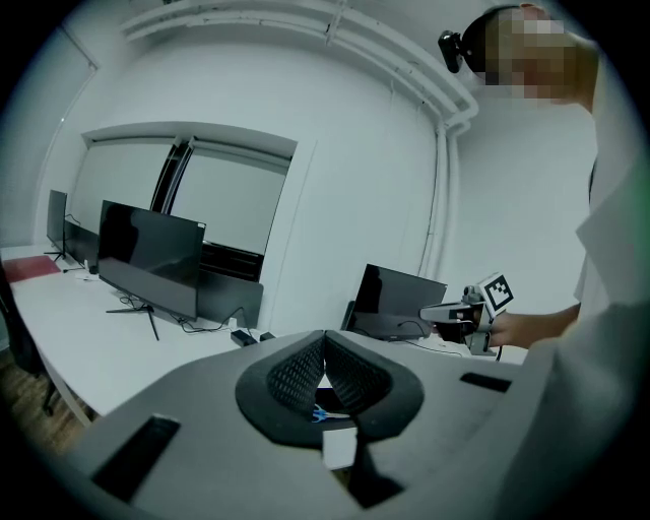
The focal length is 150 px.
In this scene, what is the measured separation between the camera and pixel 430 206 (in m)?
1.05

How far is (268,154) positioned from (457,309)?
1.12 meters

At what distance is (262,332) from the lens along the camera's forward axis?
687 mm

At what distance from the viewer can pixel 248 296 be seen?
0.65 metres

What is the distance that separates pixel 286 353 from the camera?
0.07m

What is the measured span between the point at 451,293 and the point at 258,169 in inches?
65.33

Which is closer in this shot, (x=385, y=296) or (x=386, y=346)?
(x=386, y=346)

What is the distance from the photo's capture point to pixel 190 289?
16.78 inches

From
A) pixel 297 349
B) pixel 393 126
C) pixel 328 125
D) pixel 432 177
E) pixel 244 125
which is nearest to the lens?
pixel 297 349

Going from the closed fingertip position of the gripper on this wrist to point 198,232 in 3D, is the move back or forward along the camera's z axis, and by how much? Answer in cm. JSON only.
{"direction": "forward", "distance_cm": 29.5}

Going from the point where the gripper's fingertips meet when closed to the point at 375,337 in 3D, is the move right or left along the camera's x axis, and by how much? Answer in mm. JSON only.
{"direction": "right", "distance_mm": 263}

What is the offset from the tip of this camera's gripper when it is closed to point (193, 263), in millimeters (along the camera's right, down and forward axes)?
(-437, -34, 307)

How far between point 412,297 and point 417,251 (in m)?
0.47

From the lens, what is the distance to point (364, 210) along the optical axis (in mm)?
889

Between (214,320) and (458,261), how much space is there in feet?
5.50

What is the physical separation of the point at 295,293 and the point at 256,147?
91.6 cm

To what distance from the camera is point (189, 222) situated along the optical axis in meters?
0.39

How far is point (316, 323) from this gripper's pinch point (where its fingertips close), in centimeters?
82.5

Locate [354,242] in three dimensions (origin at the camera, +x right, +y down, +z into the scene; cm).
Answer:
(18.3, -9.2, 88.8)

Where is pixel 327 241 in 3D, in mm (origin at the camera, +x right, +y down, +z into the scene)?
(20, -92, 838)

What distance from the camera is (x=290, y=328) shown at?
0.82m

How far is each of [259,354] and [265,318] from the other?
0.79m

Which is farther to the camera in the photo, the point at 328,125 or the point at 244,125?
the point at 328,125

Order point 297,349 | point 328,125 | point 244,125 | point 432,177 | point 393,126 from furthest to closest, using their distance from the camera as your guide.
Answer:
1. point 432,177
2. point 393,126
3. point 328,125
4. point 244,125
5. point 297,349

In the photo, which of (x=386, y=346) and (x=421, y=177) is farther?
(x=421, y=177)

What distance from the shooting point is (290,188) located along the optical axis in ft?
2.39

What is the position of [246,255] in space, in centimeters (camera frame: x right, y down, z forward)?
(-46.7, -1.4, 86.8)
